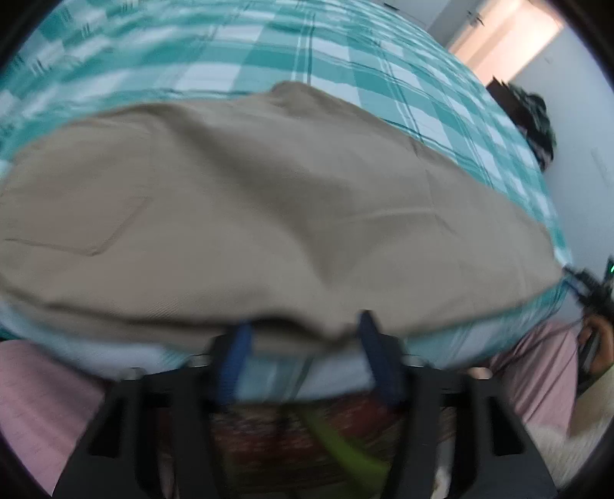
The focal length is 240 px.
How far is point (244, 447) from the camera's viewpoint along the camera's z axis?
0.460 metres

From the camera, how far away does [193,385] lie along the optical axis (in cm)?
6.4

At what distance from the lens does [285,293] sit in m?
0.140

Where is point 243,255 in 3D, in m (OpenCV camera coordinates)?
(-0.037, 0.001, 0.142)

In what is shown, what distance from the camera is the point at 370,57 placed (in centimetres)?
34.3

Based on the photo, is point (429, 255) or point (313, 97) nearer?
point (429, 255)

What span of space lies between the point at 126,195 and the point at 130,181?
0.044ft

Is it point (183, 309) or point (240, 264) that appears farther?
point (240, 264)

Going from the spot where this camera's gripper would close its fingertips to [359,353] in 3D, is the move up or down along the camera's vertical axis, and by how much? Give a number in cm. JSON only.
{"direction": "down", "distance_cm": 3.6}

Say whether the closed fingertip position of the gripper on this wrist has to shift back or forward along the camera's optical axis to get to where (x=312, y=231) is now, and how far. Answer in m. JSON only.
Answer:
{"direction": "forward", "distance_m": 0.033}

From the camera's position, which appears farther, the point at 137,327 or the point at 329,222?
the point at 329,222

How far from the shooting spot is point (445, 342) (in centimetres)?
18.0

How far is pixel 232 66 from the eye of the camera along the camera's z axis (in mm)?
234

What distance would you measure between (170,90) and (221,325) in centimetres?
26.7

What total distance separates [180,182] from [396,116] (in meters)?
0.299

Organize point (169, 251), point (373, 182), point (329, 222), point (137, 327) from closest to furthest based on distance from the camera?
point (137, 327)
point (169, 251)
point (329, 222)
point (373, 182)

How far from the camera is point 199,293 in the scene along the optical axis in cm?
12.3

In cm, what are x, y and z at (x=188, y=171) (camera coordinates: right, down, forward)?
(-8.8, -6.3, 16.0)

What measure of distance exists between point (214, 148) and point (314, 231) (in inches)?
4.34

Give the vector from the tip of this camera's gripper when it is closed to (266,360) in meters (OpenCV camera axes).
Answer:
(-0.022, 0.032, 0.005)

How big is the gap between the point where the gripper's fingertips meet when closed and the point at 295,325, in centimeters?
1.0

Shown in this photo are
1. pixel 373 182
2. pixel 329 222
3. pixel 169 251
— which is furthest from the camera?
pixel 373 182

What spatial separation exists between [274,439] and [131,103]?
757 millimetres

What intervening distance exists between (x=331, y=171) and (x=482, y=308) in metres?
0.196

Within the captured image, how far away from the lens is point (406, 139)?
25.9cm

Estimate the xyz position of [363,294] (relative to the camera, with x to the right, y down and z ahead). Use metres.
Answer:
(0.041, 0.028, 0.154)

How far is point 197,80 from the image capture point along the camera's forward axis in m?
0.212
